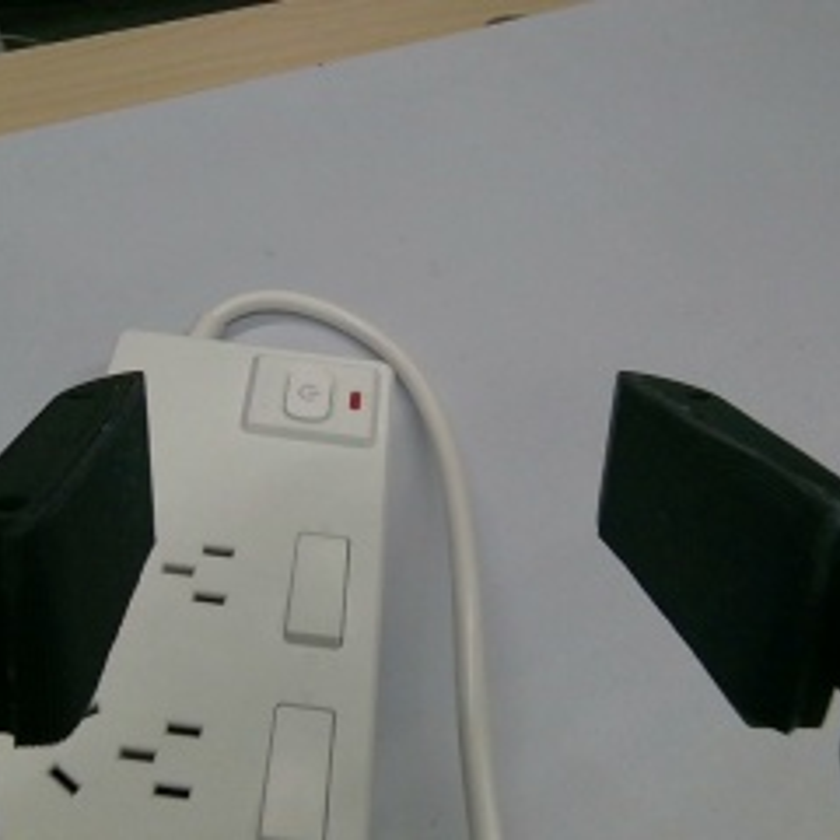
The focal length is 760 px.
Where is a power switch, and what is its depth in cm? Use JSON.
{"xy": [320, 565], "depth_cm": 19.4}
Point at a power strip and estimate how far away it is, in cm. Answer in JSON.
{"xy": [218, 750], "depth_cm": 16.8}
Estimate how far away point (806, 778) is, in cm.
19.7
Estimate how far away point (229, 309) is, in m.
0.262
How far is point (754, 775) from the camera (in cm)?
19.6
